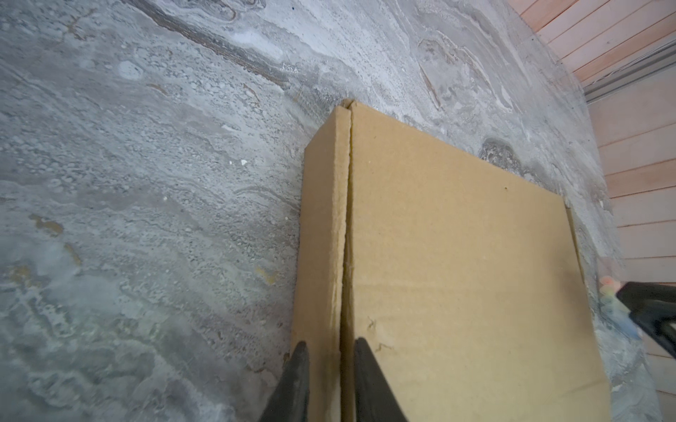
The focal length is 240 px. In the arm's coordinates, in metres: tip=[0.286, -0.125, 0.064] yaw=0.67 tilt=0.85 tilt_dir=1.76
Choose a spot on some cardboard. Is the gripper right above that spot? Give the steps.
Cardboard: at (461, 293)
Going straight down, the gripper lands at: (324, 352)
Error right in the picture ~ 0.087 m
Error up in the picture ~ 0.021 m
Picture right, in the arm's axes = (cos(yaw), sin(yaw)) = (cos(0.67), sin(0.67)) = (0.784, 0.621)
Picture up, in the arm's axes = (-sin(yaw), cos(yaw)) = (-0.621, 0.784)
Move = error right * picture right + error up * picture up = 0.087 * (0.784, 0.621) + 0.021 * (-0.621, 0.784) = (0.055, 0.070) m
Target = tip + move = (0.286, -0.125) + (0.055, 0.070) = (0.341, -0.055) m
Distance to move = sqrt(0.055**2 + 0.070**2) = 0.089 m
Lined up (within 0.02 m)? 0.089 >= 0.02, so no
